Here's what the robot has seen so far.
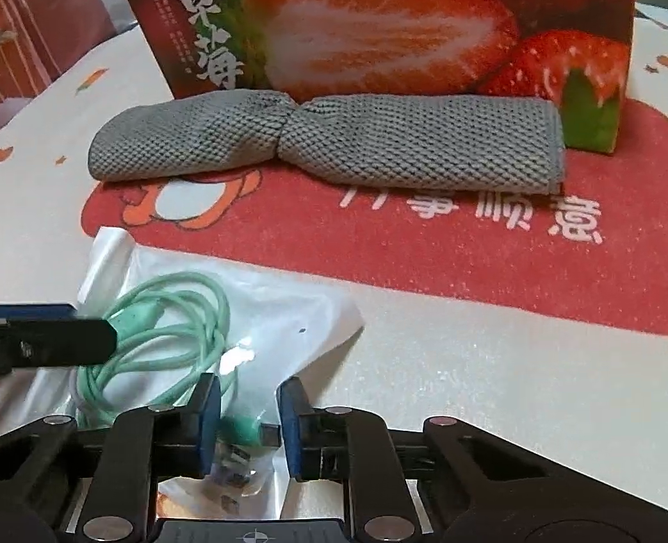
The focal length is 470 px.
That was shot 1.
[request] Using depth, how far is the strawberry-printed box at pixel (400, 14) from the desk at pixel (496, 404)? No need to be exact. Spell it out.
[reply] One hundred eighty-six millimetres
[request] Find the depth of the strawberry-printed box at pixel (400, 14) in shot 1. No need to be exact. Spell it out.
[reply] Two hundred eighteen millimetres
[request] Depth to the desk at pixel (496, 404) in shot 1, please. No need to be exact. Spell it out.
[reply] One hundred sixty-four millimetres
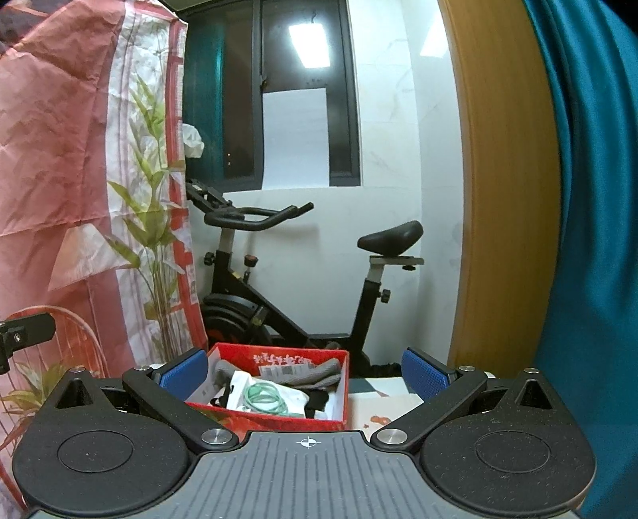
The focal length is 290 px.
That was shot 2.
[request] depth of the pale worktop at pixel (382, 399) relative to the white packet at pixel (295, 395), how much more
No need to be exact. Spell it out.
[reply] Ninety-four millimetres
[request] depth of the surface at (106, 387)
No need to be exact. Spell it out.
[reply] Seventy-three millimetres
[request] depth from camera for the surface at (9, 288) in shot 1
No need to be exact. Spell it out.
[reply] Two hundred fifty-five millimetres
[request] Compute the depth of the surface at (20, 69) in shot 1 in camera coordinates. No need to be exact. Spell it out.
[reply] Four hundred thirty-six millimetres
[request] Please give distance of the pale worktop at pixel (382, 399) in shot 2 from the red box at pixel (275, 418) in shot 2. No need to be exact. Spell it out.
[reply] Three hundred eighteen millimetres
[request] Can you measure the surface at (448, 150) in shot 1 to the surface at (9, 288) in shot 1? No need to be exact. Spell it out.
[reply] Two hundred seventy-three millimetres
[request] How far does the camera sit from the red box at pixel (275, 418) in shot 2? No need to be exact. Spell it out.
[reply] Four hundred twenty-five millimetres
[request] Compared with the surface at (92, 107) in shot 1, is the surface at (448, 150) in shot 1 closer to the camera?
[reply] Yep
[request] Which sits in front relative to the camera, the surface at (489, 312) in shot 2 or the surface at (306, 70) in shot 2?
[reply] The surface at (489, 312) in shot 2
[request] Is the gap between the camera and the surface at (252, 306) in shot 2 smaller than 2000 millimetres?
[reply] Yep
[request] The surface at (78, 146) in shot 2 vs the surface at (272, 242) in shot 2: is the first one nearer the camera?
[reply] Yep
